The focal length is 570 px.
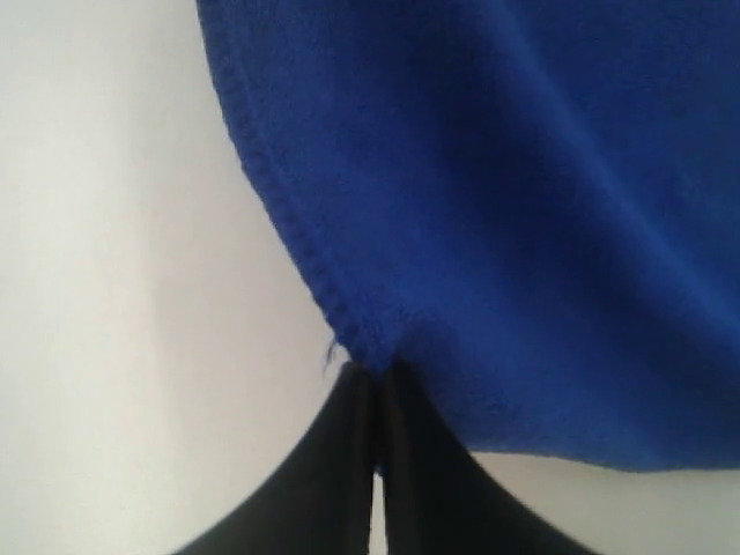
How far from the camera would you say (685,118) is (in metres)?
0.171

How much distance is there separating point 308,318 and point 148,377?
0.159ft

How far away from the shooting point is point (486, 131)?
16.3cm

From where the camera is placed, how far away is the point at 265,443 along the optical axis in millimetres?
173

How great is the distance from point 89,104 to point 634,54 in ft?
0.504

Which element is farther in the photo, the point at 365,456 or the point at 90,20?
the point at 90,20

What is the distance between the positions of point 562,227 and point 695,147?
4.8 cm

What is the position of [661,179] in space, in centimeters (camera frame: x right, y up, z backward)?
(8.8, 2.2, -17.2)

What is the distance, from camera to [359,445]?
0.084 meters

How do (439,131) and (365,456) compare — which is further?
(439,131)

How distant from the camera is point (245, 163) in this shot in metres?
0.156

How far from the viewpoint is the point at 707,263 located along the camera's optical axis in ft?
0.572

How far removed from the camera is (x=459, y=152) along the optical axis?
0.164m

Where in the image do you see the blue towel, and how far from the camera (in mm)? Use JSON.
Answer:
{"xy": [497, 197], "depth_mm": 166}

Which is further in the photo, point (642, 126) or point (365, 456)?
point (642, 126)

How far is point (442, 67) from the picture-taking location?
0.159m

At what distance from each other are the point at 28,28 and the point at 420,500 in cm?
15.0

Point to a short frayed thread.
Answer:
(330,353)

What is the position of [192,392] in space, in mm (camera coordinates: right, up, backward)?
(-51, -41, -168)
